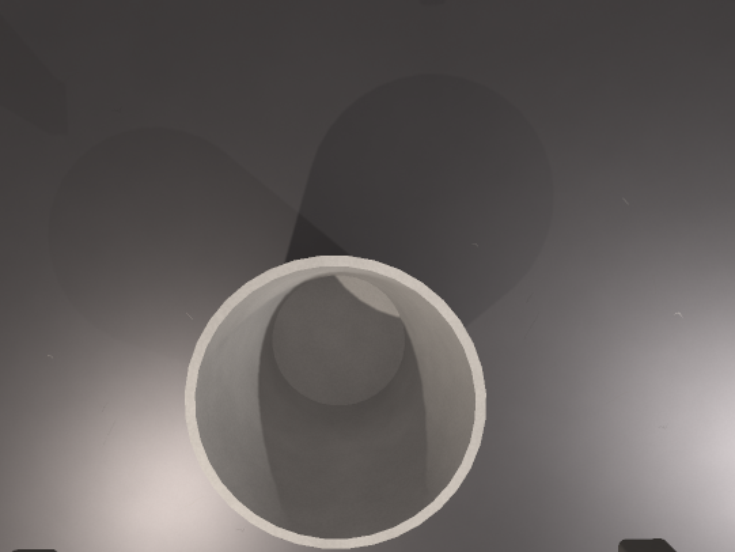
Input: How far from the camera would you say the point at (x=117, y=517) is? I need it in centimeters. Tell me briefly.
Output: 31.0 cm.
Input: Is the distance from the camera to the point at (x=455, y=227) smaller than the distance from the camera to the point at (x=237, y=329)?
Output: no
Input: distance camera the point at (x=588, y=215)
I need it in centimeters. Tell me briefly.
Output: The camera is 30.0 cm from the point at (x=588, y=215).
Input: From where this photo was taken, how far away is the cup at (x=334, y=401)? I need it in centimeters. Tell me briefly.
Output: That's 30.2 cm.
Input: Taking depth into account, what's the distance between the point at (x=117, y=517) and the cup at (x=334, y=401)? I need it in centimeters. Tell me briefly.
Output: About 10.8 cm.
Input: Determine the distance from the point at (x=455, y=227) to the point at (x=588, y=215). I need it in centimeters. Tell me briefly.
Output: Best guess: 5.4 cm.
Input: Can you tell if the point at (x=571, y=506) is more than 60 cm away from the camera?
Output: no
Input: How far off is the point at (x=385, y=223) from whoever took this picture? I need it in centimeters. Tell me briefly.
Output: Its depth is about 29.9 cm.
